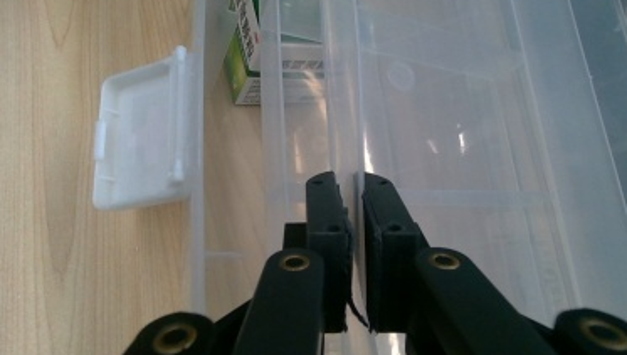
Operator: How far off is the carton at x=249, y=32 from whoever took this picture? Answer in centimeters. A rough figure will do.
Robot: 22cm
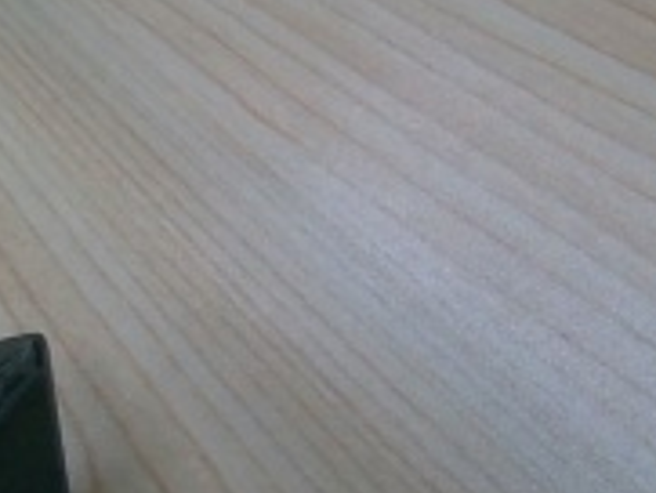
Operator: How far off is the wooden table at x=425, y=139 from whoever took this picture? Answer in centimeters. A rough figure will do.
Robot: 12cm
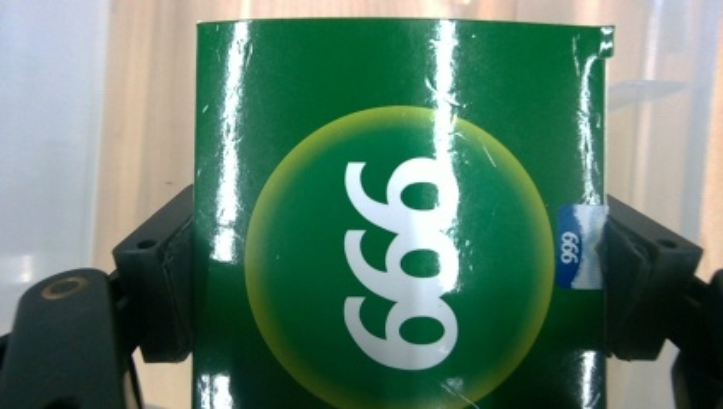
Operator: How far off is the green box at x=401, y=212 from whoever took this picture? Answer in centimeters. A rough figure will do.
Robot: 7cm
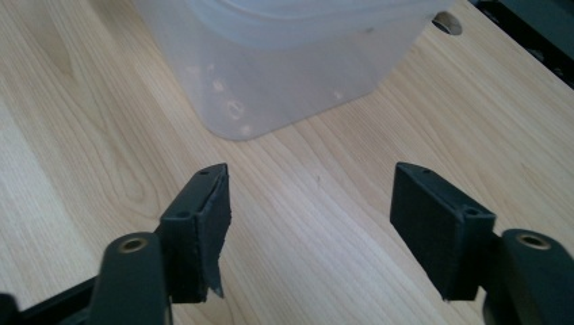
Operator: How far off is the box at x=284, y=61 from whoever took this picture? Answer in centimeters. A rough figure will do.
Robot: 16cm
